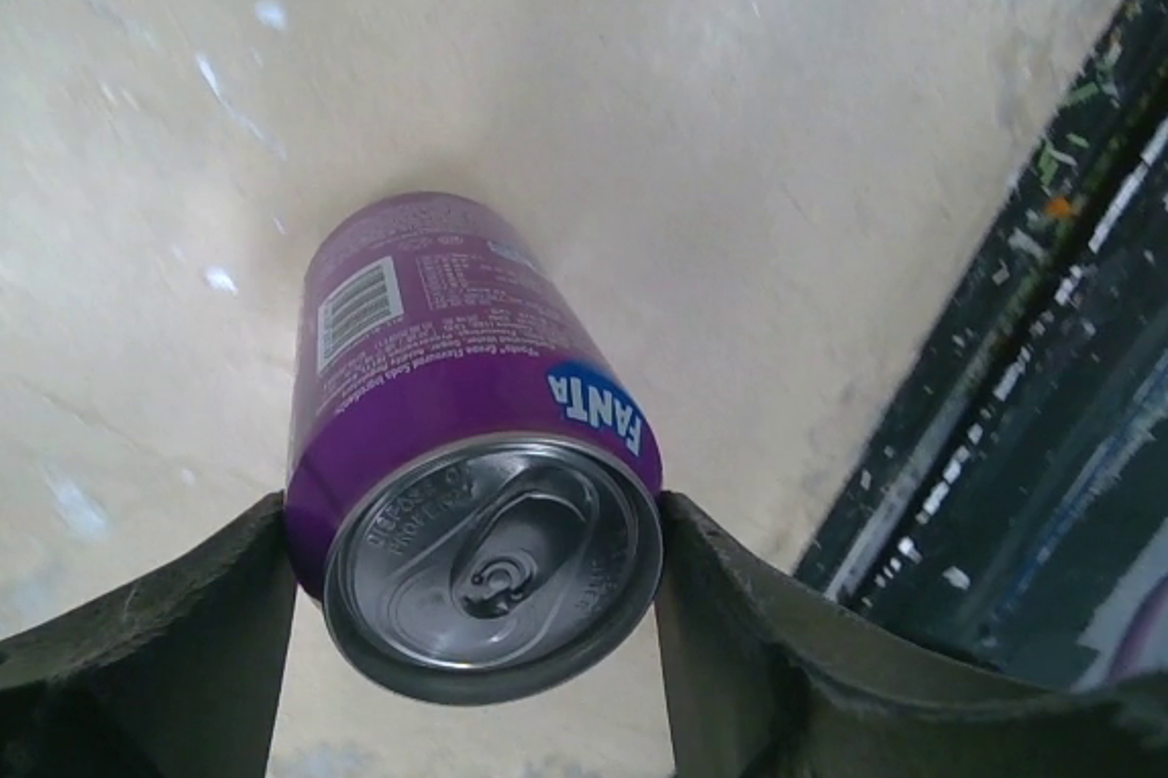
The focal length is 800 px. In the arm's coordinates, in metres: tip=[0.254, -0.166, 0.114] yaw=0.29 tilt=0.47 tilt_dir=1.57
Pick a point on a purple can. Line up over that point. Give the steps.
Purple can: pixel (471, 520)
Going straight down, the gripper lands at: (482, 512)
Error right in the image ≈ -0.004 m
Error up in the image ≈ 0.015 m
Image right, in the arm's axes = (cos(yaw), sin(yaw)) = (cos(0.29), sin(0.29)) = (0.958, 0.286)
Image up, in the arm's axes = (-sin(yaw), cos(yaw)) = (-0.286, 0.958)
Move = error right × image right + error up × image up = -0.004 × (0.958, 0.286) + 0.015 × (-0.286, 0.958) = (-0.008, 0.013) m
Target = tip + move = (0.254, -0.166) + (-0.008, 0.013) = (0.246, -0.153) m
Distance to move = √((-0.008)² + 0.013²) = 0.015 m
Lined up already (within 0.02 m)? 0.015 < 0.02, so yes
